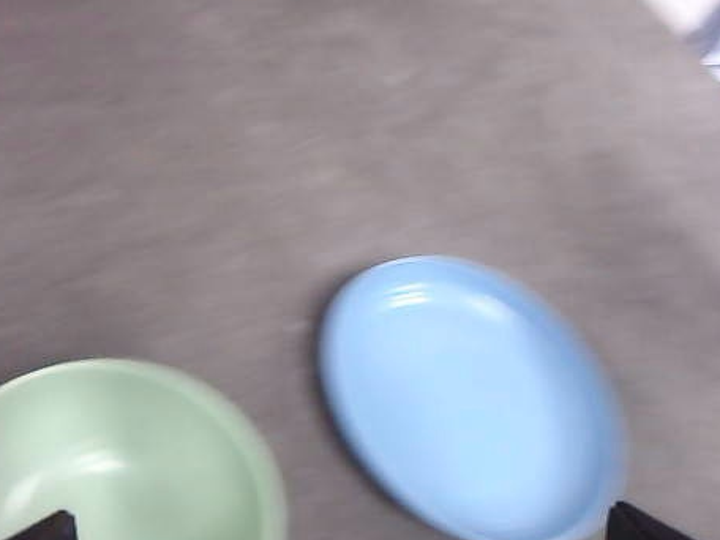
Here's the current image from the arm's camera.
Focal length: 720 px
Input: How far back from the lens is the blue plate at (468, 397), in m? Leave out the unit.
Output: 0.462
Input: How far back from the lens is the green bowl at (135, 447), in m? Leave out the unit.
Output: 0.351
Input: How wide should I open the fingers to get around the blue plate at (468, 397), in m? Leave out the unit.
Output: 0.209
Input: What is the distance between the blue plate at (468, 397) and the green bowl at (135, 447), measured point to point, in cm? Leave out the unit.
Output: 21.4
